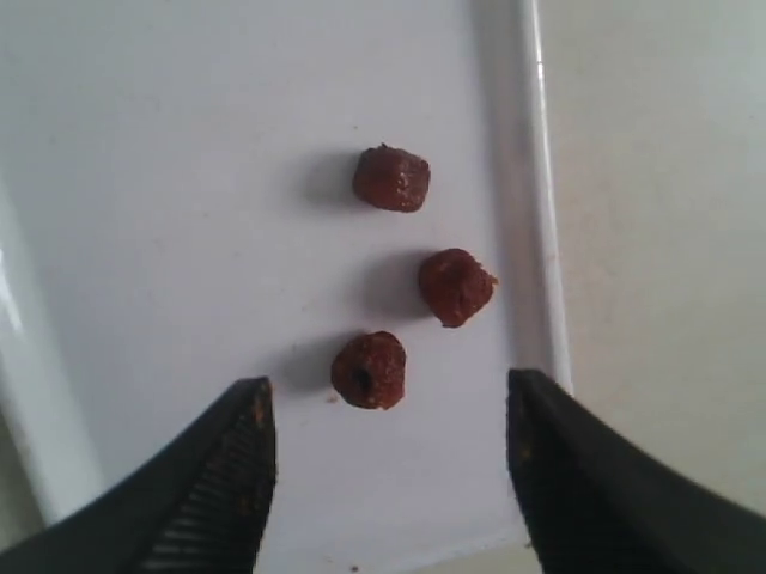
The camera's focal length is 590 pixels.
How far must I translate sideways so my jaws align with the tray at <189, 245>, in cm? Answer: Measured left/right from the fingertips, the tray at <189, 245> sits 6.6 cm to the left.
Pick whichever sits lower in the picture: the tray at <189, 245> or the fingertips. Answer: In the picture, the fingertips appear lower than the tray at <189, 245>.
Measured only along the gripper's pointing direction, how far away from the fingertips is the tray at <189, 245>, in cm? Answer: To be level with the tray at <189, 245>, the gripper must still advance 8.8 cm.
